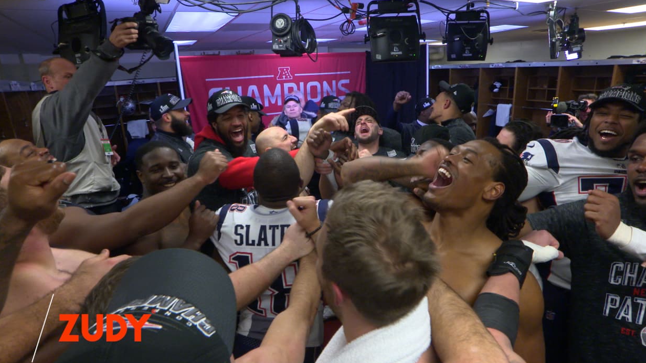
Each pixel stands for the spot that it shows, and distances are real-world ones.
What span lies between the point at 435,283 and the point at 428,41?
36.5 ft

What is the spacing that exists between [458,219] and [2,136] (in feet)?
22.1

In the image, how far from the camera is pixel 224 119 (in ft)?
8.29

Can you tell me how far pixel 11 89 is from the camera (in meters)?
5.56

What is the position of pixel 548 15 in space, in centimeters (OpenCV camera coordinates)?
(343, -253, 567)

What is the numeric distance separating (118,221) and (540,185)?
7.42 feet

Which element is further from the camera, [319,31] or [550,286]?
[319,31]

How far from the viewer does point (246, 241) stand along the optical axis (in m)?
1.63

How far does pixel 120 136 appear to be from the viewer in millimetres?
8377

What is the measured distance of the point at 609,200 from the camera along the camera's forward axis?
1.50 meters

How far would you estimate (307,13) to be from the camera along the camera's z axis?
5.74 meters

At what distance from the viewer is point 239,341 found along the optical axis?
170cm

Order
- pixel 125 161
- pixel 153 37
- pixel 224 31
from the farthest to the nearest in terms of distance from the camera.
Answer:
pixel 224 31, pixel 125 161, pixel 153 37

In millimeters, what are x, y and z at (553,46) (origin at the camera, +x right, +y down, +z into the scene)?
(3577, -2086, 5781)

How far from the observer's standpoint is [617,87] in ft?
7.44

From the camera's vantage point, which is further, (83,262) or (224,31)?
(224,31)

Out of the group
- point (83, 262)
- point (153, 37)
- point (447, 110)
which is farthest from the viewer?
point (447, 110)

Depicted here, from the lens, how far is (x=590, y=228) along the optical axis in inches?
65.8

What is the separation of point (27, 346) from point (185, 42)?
8.23 meters

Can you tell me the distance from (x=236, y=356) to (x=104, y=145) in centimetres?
188

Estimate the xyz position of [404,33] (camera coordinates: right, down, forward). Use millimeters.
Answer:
(1003, -1830, 4604)

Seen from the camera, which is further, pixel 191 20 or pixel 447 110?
pixel 191 20

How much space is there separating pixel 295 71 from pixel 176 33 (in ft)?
7.29
